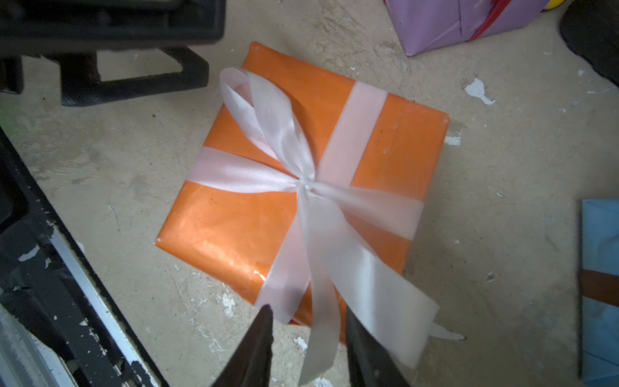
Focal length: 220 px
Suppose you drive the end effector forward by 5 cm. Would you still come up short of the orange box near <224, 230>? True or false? false
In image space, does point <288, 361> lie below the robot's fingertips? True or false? True.
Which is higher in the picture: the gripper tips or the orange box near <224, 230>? In the picture, the orange box near <224, 230> appears higher than the gripper tips.
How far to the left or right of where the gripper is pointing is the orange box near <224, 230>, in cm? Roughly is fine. For the orange box near <224, 230>: 5 cm to the left.
